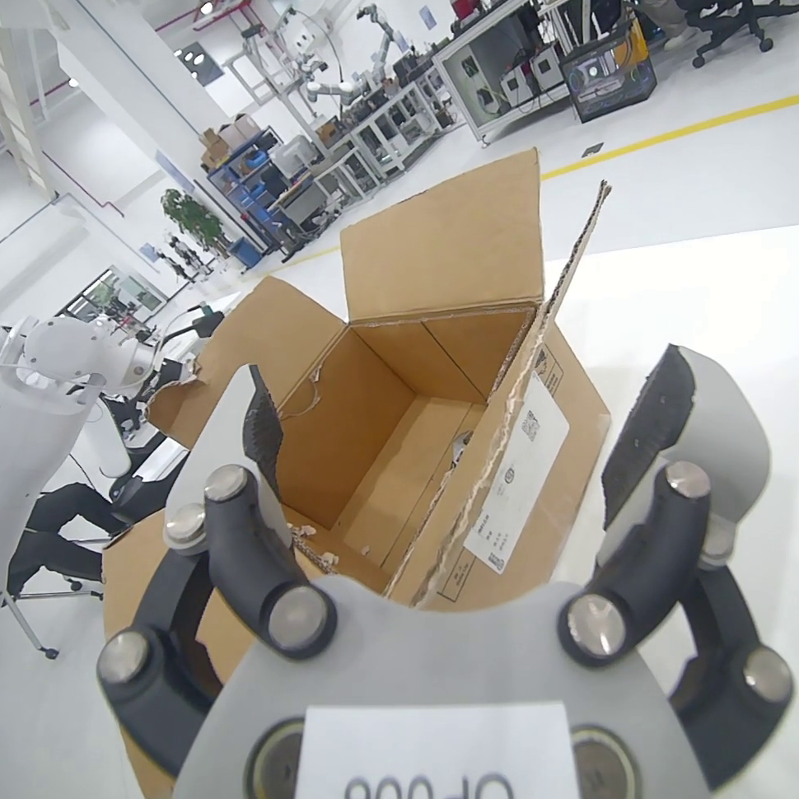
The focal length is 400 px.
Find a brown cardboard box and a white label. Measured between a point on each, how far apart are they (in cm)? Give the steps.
Brown cardboard box: at (440, 349), depth ≈ 44.3 cm
White label: at (539, 431), depth ≈ 29.9 cm
Offset across the image ≈ 10.3 cm
Depth offset = 44.3 − 29.9 = 14.4 cm
Distance = √(offset across the image² + depth offset²) = √(10.3² + 14.4²) = 17.7 cm
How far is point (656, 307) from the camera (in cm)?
44.8
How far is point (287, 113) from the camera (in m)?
5.303
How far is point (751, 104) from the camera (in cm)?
170.6
